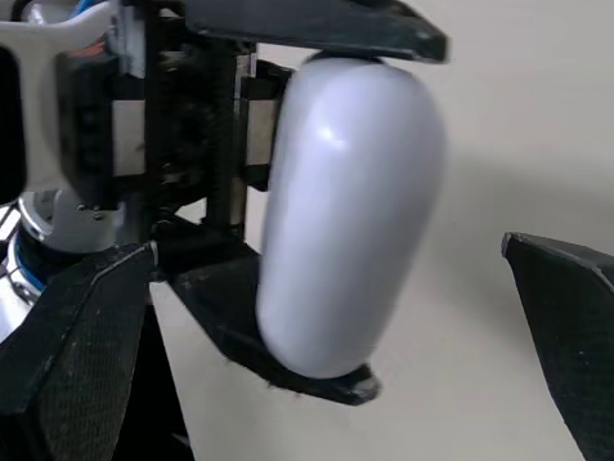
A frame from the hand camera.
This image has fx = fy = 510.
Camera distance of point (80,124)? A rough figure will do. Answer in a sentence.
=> Looking through the camera, point (80,124) is about 12 cm away.
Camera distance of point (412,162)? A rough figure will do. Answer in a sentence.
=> Looking through the camera, point (412,162) is about 7 cm away.
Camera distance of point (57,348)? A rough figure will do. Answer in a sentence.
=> Looking through the camera, point (57,348) is about 6 cm away.
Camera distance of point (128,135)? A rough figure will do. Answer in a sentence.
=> Looking through the camera, point (128,135) is about 12 cm away.
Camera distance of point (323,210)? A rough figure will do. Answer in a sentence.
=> Looking through the camera, point (323,210) is about 7 cm away.
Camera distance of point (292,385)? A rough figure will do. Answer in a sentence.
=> Looking through the camera, point (292,385) is about 9 cm away.
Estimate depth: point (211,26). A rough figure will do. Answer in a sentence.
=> Point (211,26) is at a depth of 10 cm.
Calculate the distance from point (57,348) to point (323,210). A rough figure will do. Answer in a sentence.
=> The distance from point (57,348) to point (323,210) is 4 cm.
